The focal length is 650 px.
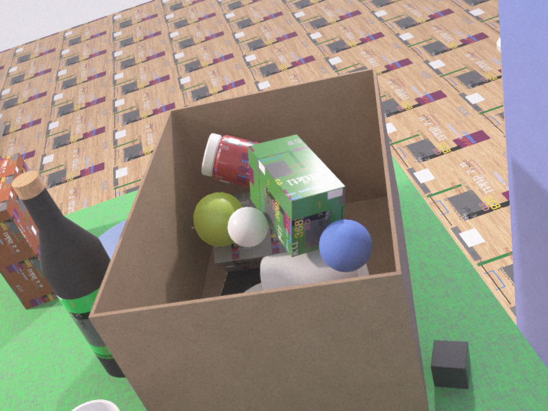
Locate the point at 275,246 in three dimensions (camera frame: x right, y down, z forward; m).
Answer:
(0.001, 0.055, 0.872)

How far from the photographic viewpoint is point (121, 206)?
1.187 meters

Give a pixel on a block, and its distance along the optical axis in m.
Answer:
(451, 364), 0.695 m

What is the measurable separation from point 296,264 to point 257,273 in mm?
192

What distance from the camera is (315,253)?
0.740 meters

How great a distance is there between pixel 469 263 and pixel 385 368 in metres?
0.271

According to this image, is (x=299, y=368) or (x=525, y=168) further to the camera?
(x=525, y=168)

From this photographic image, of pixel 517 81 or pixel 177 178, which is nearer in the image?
pixel 177 178

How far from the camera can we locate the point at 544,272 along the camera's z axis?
1.387 meters

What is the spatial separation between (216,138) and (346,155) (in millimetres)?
208

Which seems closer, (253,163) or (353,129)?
(253,163)

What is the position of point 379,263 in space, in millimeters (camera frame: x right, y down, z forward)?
(146, 80, 892)

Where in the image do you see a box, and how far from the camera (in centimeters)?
(294,192), 69.1 centimeters

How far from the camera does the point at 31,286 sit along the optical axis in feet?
3.273

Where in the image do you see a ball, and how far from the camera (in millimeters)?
(345,246), 670 millimeters

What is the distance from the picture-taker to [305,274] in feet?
2.394

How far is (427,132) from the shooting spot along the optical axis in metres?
2.610

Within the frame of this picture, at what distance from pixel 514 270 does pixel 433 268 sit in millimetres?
790

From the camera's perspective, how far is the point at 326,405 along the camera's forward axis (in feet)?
2.248

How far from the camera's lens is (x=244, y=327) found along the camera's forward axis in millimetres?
618
